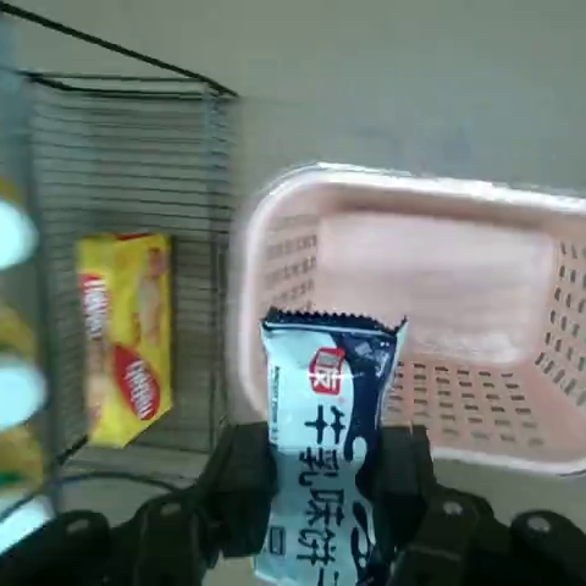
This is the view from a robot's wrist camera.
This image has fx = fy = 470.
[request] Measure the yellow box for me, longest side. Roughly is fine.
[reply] roughly 20 centimeters
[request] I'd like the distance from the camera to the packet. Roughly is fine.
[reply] roughly 12 centimeters
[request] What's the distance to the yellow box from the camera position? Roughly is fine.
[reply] roughly 45 centimeters
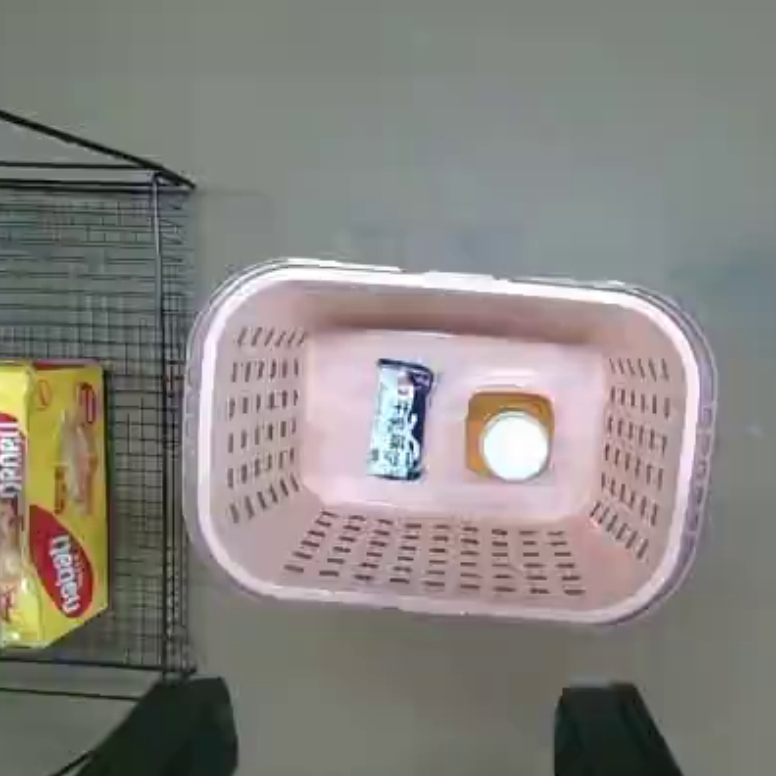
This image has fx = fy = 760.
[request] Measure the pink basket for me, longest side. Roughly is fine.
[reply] roughly 30 centimeters
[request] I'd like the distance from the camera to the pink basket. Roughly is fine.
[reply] roughly 50 centimeters
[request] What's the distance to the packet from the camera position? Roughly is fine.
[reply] roughly 58 centimeters
